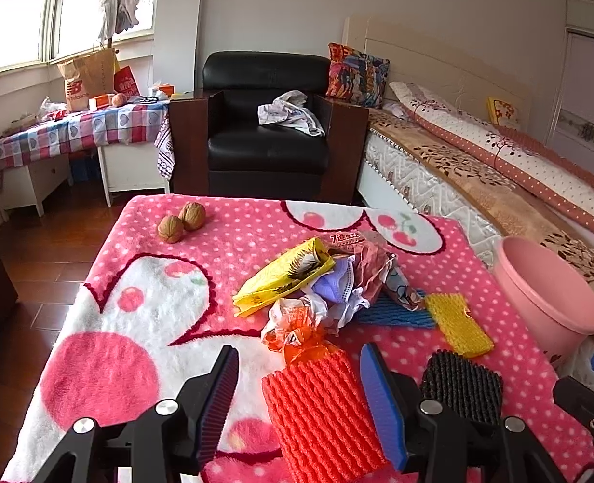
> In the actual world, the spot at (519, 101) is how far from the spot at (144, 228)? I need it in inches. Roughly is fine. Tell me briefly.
The distance from the spot at (519, 101) to the spot at (144, 228) is 114 inches.
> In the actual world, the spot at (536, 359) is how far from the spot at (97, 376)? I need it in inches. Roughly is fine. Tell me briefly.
The distance from the spot at (536, 359) to the spot at (97, 376) is 17 inches.
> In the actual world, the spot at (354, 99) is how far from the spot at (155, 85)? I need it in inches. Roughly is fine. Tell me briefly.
The distance from the spot at (354, 99) to the spot at (155, 85) is 45 inches.
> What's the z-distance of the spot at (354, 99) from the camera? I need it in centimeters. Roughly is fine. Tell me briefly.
The distance between the lens and the spot at (354, 99) is 162 centimeters.
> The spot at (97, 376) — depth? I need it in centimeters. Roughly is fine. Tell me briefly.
From the lens, the spot at (97, 376) is about 18 centimeters away.
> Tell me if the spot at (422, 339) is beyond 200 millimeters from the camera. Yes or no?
yes
